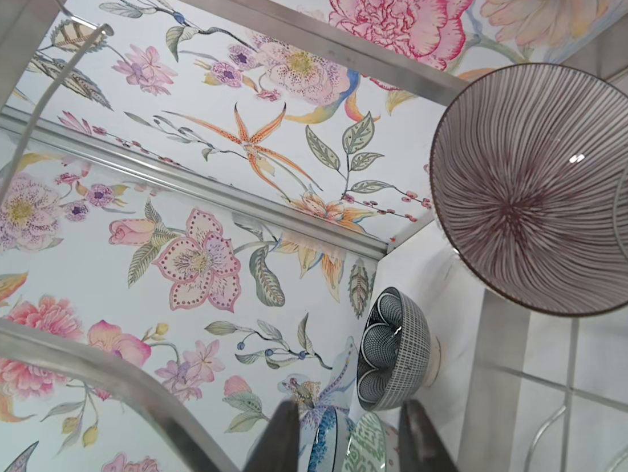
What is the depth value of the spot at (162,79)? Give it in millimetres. 497 millimetres
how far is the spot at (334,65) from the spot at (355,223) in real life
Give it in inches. 13.5 inches
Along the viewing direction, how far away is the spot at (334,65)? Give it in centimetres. 39.3 centimetres
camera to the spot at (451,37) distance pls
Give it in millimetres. 318 millimetres
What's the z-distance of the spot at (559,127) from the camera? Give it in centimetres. 18.8 centimetres
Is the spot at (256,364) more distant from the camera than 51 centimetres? Yes
